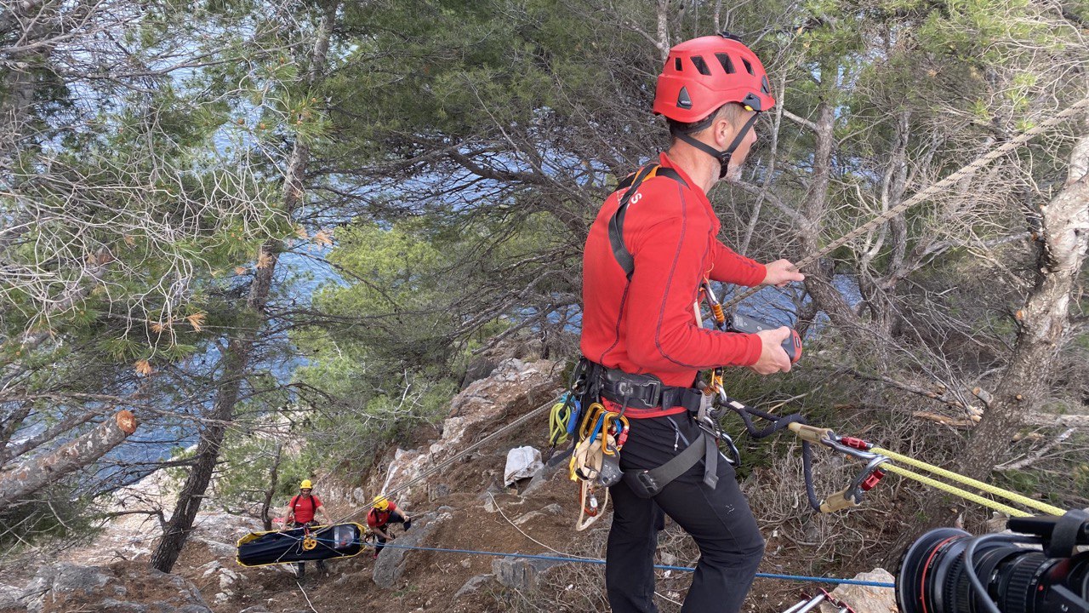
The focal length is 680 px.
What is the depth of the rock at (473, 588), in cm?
557.2
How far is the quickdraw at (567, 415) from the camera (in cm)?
286.7
